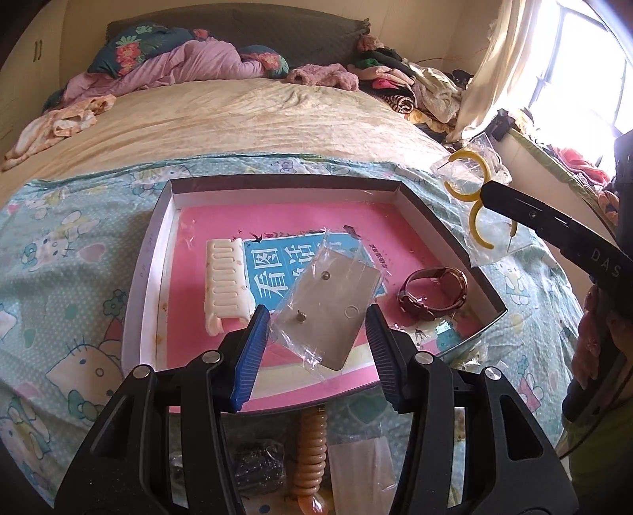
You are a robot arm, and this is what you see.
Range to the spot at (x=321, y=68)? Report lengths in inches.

43.8 in.

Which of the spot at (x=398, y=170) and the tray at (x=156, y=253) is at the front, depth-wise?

The tray at (x=156, y=253).

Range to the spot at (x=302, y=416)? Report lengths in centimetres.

12.2 cm.

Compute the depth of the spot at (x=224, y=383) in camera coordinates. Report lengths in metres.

0.066 m.

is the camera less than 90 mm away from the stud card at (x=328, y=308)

No.

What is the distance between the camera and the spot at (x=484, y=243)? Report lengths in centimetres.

13.4 cm.

